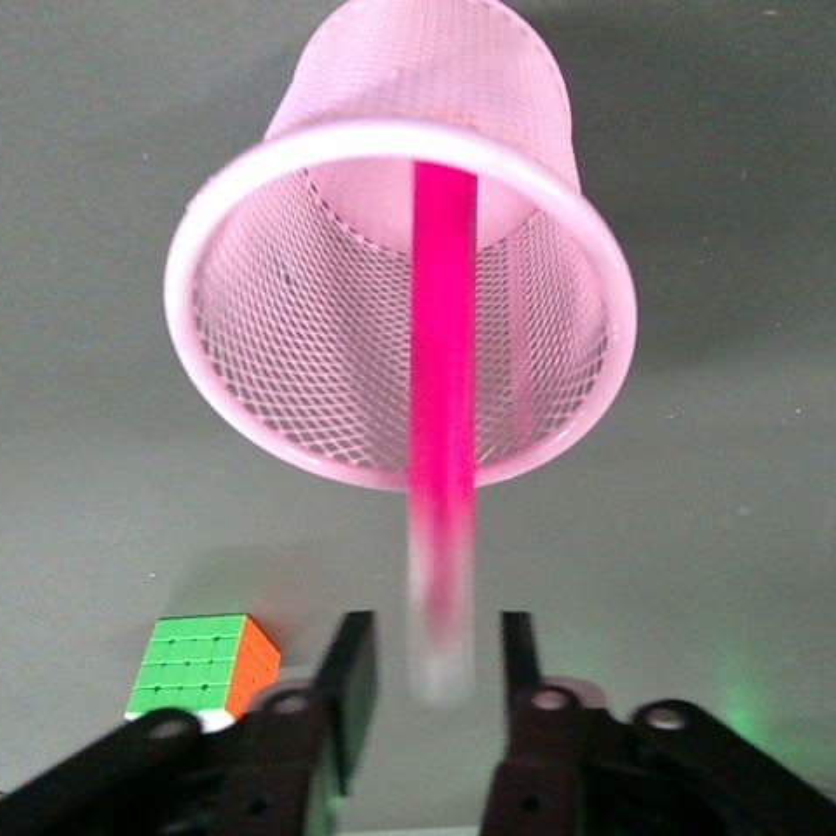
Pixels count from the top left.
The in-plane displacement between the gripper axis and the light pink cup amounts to 4.3 centimeters left and 8.3 centimeters up.
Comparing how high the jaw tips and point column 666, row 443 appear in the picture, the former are lower.
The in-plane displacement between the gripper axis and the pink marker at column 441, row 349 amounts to 0.3 centimeters right and 7.9 centimeters up.
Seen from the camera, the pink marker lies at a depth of 12.4 centimeters.
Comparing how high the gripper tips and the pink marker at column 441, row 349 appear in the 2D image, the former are lower.
